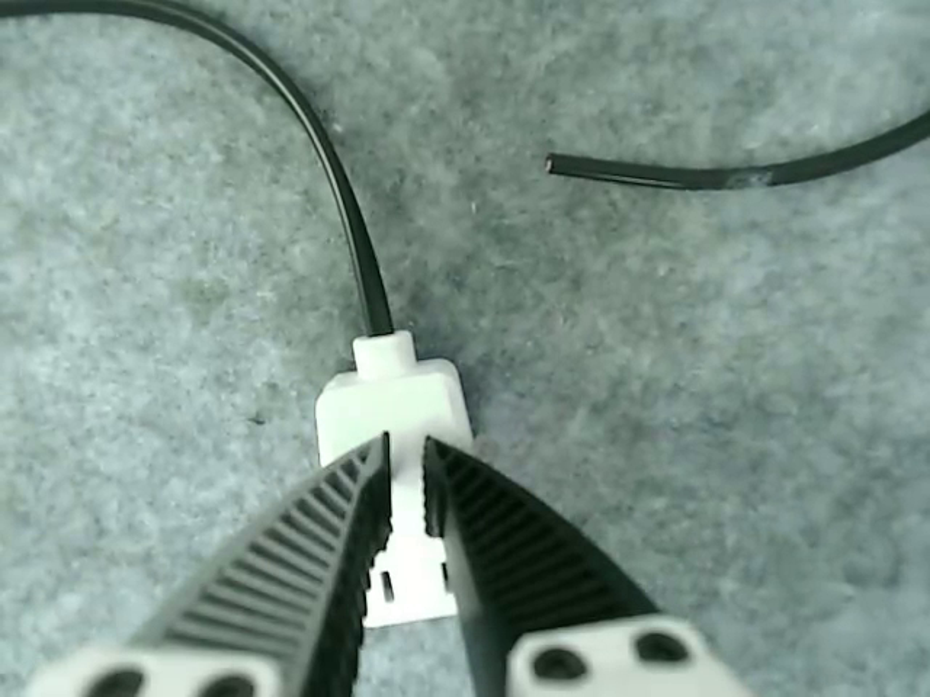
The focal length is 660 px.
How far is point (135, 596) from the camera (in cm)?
13.9
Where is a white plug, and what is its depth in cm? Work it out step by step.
Location: (401, 395)
Opposite edges: (376, 337), (426, 618)
Apparent span = sqrt((426 - 376)^2 + (618 - 337)^2) = 285 px
Real span ≈ 5.6 cm
Depth = focal length * real span / apparent span = 660 * 5.6 / 285 = 13.0 cm
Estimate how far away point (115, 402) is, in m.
0.129
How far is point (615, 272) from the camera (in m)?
0.121
